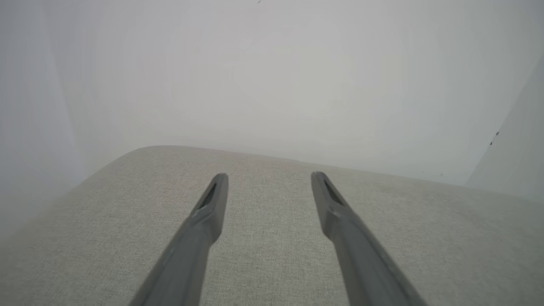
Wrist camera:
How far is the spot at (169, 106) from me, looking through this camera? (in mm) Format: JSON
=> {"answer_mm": 598}
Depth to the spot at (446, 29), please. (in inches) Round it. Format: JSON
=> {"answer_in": 20}
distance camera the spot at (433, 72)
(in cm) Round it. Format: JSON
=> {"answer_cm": 57}
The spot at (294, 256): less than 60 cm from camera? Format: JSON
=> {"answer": true}
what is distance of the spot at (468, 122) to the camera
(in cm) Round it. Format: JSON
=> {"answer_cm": 63}
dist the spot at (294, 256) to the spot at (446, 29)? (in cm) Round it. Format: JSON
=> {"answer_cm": 67}
